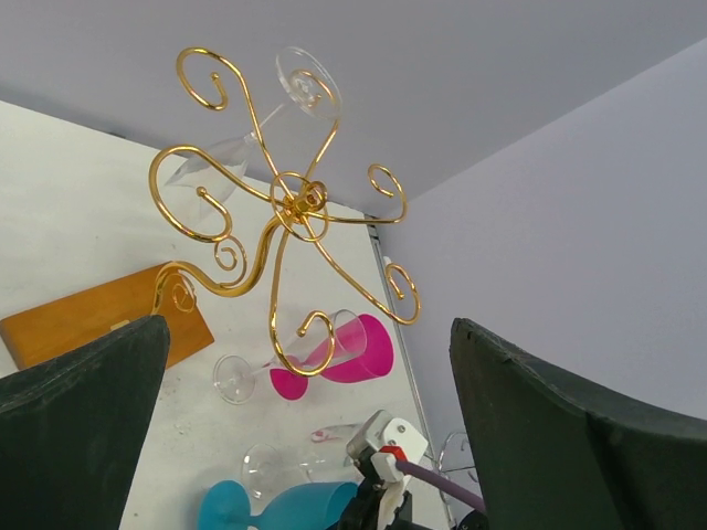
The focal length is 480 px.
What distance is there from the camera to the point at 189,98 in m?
0.633

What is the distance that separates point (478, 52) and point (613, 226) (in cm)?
38.4

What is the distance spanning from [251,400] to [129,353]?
55.6 cm

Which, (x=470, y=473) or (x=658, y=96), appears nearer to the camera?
(x=658, y=96)

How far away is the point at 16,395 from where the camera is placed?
79 mm

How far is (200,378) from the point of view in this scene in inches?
23.42

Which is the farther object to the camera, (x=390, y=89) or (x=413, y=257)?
(x=413, y=257)

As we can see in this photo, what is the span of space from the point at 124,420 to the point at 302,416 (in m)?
0.614

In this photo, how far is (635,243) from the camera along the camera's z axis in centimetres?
81.4

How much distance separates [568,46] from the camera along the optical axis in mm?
723

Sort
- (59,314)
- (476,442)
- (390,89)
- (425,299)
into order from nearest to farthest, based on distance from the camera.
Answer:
(476,442), (59,314), (390,89), (425,299)

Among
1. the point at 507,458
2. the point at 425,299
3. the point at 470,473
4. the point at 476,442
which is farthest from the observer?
the point at 425,299

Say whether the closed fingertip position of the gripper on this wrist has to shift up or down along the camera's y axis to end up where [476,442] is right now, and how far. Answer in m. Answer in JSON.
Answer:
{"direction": "down", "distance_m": 0.027}

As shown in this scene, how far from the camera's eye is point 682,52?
0.799m

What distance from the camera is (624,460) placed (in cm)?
6.4

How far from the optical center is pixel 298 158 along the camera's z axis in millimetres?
817

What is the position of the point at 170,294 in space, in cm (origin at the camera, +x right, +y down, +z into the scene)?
(-23.0, 3.7, 58.7)

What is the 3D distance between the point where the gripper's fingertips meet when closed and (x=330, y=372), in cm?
49.5

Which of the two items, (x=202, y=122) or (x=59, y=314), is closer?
(x=59, y=314)

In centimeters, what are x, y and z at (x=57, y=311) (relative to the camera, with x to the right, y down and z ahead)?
(-30.6, 4.9, 47.3)

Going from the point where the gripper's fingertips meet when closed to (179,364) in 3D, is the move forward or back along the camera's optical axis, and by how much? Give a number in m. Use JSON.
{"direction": "forward", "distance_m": 0.430}

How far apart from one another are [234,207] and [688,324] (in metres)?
0.730

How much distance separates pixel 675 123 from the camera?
797mm

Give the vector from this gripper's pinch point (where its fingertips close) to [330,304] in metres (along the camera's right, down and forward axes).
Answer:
(-0.027, 0.051, 0.704)

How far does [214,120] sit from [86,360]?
64.6 centimetres

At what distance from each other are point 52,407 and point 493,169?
0.977 metres

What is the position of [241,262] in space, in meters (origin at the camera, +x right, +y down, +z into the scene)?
(-0.174, -0.004, 0.729)
